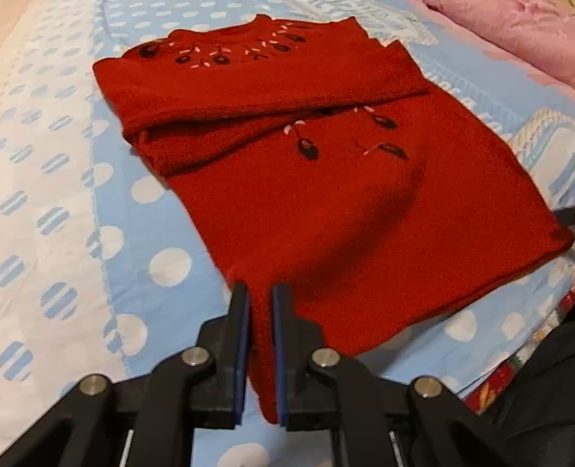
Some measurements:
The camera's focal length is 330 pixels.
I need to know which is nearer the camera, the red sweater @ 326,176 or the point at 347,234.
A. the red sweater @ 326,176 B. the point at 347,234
B
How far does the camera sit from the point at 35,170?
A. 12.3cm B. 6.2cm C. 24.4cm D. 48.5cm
C
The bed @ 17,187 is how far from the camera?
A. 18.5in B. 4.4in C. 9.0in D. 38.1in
C
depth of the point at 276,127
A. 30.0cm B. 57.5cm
A
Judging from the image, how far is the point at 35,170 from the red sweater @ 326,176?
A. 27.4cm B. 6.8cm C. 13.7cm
A
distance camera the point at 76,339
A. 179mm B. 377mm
A
